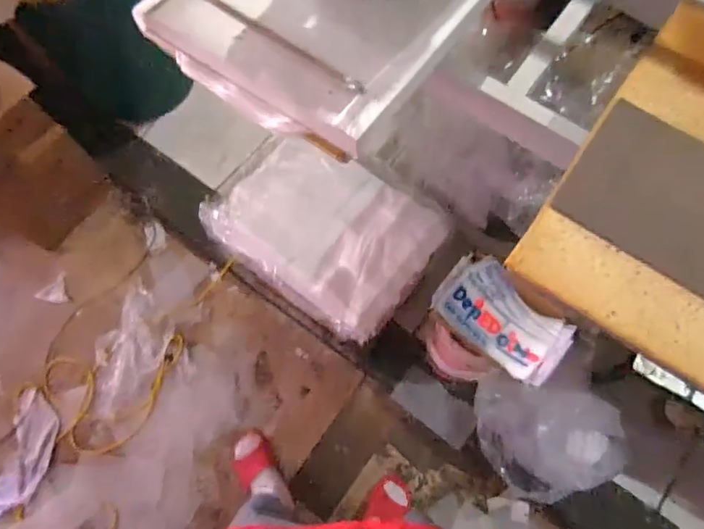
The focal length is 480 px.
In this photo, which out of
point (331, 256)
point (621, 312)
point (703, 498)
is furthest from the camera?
point (703, 498)

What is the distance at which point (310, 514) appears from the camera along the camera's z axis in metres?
1.372

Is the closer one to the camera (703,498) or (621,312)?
(621,312)

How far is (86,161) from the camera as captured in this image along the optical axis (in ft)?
5.618

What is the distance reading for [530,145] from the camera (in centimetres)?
112.6

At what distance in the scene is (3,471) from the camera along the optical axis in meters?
1.458

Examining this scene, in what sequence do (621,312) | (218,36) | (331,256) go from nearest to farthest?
(621,312)
(218,36)
(331,256)

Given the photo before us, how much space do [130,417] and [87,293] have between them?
19.19 inches

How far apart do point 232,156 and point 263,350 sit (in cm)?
68.5

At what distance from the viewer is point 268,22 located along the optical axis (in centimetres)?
75.3

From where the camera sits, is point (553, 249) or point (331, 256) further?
point (331, 256)

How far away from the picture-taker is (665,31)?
774mm

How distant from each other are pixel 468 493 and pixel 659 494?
536 millimetres

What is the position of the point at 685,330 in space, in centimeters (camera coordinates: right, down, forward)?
(42.9, 8.4, 59.2)

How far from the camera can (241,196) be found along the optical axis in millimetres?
1124

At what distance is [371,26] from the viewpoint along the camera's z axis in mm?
830

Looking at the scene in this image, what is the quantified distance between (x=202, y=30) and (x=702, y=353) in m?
0.834

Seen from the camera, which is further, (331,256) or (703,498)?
(703,498)

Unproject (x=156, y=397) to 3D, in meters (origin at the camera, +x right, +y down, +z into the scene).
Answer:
(-0.590, 0.404, 1.492)

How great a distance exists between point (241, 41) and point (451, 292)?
613 millimetres

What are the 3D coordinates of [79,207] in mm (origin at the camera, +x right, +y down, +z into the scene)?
(-945, -197, 1726)

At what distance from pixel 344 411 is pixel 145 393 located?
0.603 m

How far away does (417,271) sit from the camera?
104.8 cm
